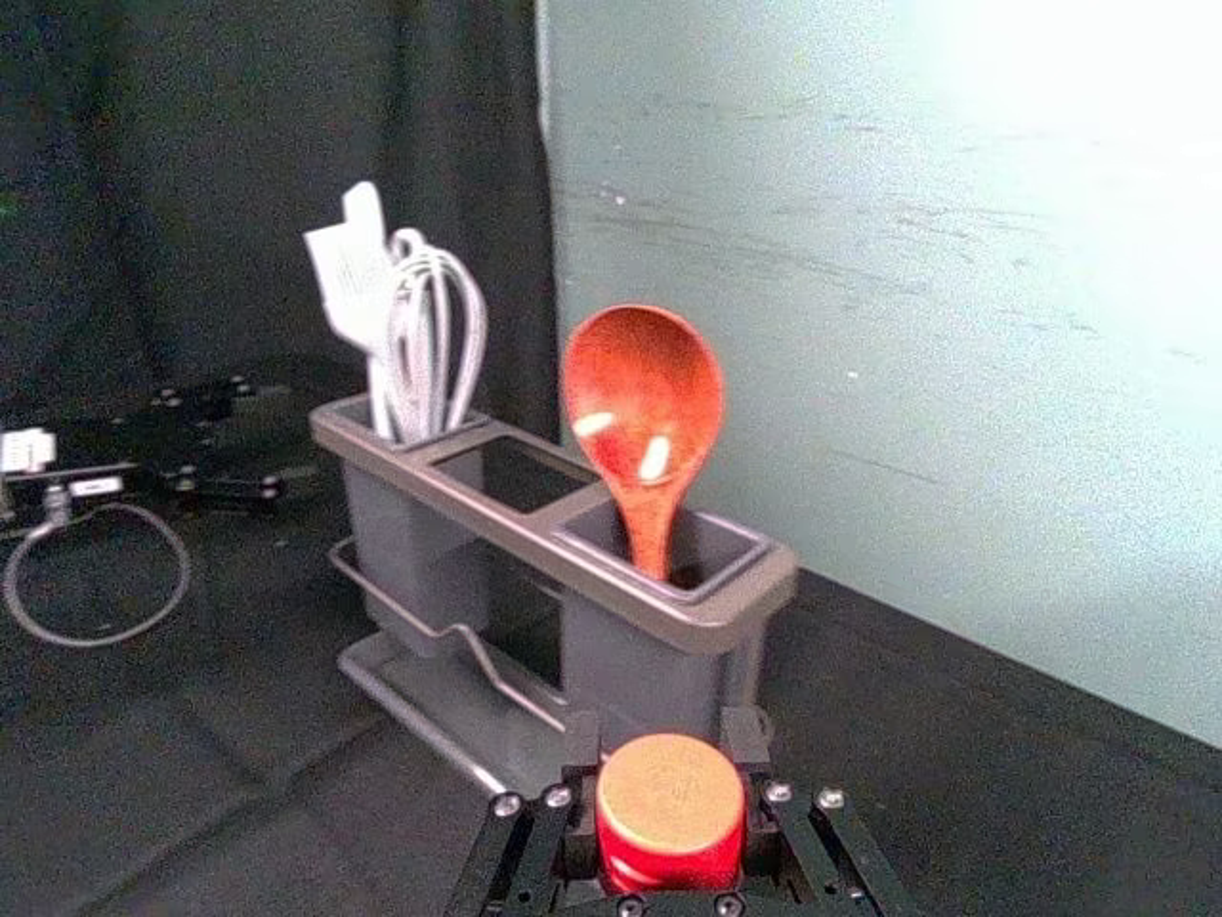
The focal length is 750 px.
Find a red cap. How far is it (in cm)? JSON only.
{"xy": [673, 810], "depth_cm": 12.7}
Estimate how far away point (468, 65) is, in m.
0.858
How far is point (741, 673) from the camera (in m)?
0.270
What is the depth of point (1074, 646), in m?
0.727
